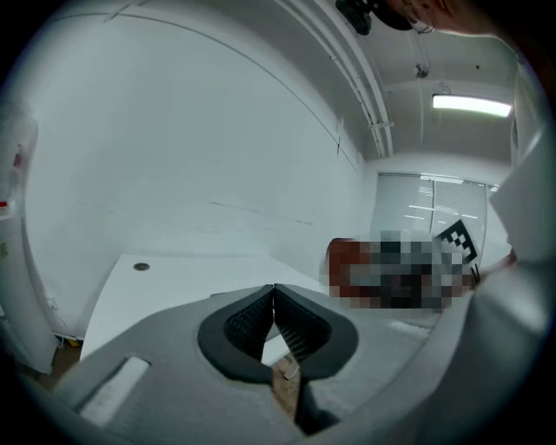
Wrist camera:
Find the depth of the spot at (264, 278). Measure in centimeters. approx. 60.9 centimeters
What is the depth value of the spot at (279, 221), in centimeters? approx. 100.9 centimeters
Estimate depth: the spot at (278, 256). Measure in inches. approx. 41.5 inches
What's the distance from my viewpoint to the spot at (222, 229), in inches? approx. 28.7 inches
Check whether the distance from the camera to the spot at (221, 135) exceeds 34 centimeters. yes
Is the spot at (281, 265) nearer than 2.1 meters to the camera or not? yes
